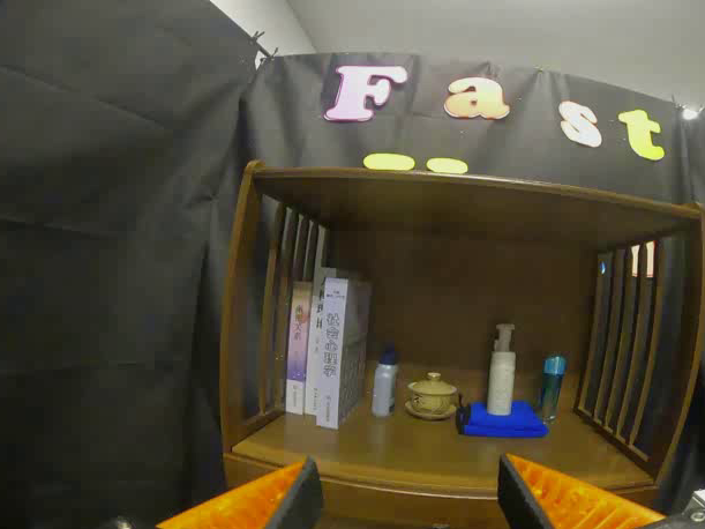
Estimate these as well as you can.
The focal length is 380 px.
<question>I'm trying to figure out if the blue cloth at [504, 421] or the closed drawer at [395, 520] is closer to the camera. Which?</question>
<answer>The closed drawer</answer>
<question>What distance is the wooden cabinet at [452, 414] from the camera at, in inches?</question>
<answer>22.7 in</answer>
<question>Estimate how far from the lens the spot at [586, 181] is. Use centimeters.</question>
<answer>121.0 cm</answer>
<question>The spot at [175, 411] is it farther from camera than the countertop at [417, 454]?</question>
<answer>Yes</answer>
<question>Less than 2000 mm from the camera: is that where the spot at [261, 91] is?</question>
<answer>Yes</answer>
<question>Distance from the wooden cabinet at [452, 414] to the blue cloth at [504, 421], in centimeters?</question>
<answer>10.2 cm</answer>
